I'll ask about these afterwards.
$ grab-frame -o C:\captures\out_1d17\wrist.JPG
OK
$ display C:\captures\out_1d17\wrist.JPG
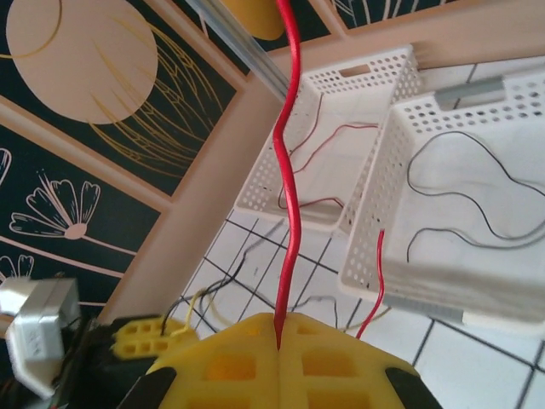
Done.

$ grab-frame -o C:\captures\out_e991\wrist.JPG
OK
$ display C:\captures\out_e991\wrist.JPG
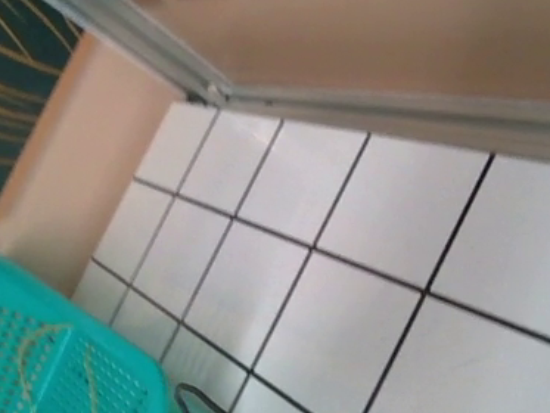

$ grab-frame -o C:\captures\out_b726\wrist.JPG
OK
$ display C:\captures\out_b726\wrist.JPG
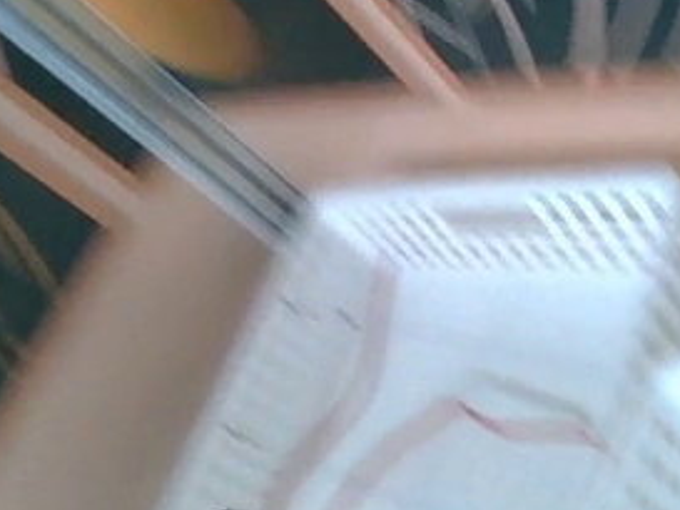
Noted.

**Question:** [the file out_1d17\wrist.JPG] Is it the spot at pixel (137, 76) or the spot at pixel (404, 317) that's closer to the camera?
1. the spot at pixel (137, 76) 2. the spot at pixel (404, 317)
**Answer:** 2. the spot at pixel (404, 317)

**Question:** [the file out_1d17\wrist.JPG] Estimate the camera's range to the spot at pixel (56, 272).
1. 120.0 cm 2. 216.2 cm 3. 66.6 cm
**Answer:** 3. 66.6 cm

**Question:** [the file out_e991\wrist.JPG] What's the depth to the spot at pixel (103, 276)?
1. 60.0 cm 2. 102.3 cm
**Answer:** 1. 60.0 cm

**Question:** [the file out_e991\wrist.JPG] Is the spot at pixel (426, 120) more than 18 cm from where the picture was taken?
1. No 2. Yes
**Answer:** 2. Yes

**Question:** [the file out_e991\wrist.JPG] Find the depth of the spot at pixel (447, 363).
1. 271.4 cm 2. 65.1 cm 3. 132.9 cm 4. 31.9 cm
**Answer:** 4. 31.9 cm

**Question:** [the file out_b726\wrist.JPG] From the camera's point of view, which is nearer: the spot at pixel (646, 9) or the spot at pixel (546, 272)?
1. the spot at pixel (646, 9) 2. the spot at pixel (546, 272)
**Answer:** 1. the spot at pixel (646, 9)

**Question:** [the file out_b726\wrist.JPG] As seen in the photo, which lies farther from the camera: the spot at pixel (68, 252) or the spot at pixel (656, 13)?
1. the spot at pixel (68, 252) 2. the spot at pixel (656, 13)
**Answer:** 1. the spot at pixel (68, 252)

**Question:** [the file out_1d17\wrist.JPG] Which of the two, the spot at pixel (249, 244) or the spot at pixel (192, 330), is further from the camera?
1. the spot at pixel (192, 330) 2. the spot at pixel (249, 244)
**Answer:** 2. the spot at pixel (249, 244)

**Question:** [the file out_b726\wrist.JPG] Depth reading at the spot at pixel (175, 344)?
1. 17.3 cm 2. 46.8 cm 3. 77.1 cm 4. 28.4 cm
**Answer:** 3. 77.1 cm

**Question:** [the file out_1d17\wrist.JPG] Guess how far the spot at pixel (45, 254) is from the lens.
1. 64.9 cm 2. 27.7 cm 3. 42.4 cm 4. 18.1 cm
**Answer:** 1. 64.9 cm

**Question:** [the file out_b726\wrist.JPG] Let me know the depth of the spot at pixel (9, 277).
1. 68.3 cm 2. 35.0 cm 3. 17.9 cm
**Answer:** 1. 68.3 cm

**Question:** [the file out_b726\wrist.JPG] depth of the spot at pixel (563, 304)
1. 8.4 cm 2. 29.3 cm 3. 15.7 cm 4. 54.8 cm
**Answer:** 4. 54.8 cm

